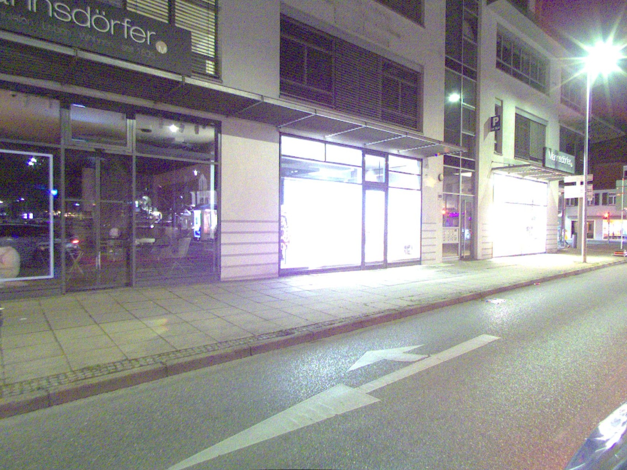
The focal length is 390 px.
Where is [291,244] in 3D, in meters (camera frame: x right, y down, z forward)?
(-0.59, 0.24, 10.36)

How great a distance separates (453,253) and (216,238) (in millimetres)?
11944

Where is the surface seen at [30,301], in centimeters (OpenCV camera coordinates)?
(-451, 102, 603)

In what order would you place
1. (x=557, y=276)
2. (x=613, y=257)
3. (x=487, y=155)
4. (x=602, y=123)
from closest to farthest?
(x=557, y=276) < (x=487, y=155) < (x=613, y=257) < (x=602, y=123)

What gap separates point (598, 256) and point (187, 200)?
60.8ft

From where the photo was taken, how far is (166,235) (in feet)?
35.9

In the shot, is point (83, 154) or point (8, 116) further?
point (8, 116)

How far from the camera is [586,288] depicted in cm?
979

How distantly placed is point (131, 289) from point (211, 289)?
4.84ft

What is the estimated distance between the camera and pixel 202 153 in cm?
1051

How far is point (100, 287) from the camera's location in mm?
7212

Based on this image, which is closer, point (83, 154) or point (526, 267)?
point (83, 154)

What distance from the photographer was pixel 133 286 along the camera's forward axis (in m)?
7.39

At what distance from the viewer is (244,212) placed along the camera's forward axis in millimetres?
9002

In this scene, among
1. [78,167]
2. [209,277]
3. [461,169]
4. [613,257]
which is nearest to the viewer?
[209,277]

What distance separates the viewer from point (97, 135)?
9.78 m

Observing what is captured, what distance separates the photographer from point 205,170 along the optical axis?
11.4 m

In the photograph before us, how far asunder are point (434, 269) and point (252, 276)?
5726 mm

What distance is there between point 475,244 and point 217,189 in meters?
11.6

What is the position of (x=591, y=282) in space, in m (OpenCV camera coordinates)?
(7.58, 1.24, 10.93)

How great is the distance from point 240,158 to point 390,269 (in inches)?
221

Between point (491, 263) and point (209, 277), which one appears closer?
point (209, 277)

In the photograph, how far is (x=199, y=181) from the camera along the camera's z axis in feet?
37.8
